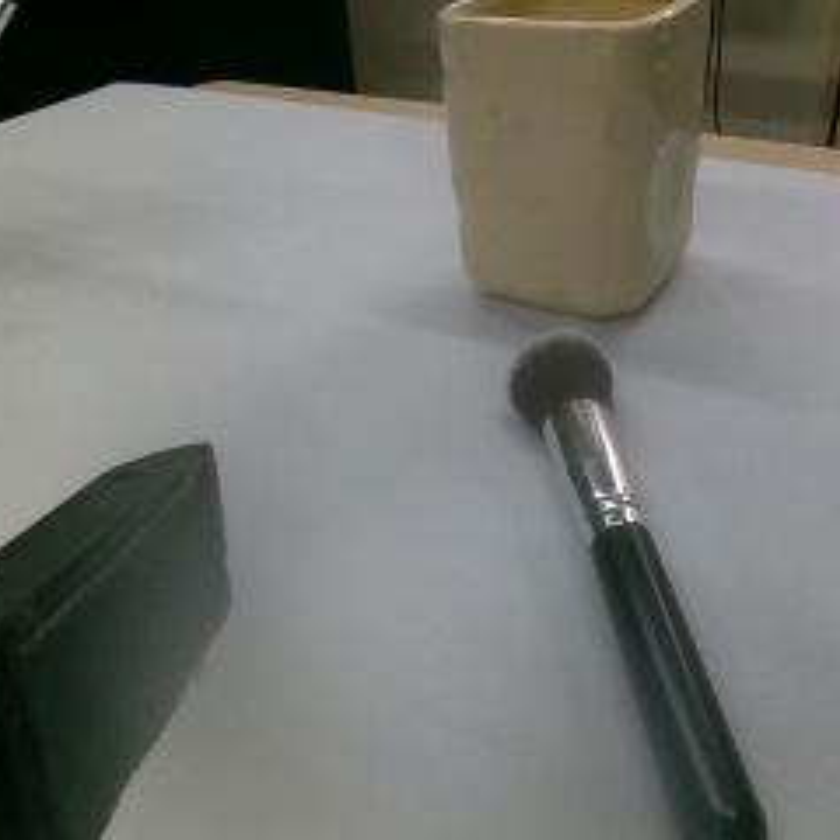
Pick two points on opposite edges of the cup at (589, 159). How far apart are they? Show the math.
Actual size ≈ 9.1 cm
Endpoints: (453, 159), (694, 159)
Apparent size = 694 - 453 = 241 px
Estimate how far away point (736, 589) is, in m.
0.196
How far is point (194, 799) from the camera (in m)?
0.161
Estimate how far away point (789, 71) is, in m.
1.368
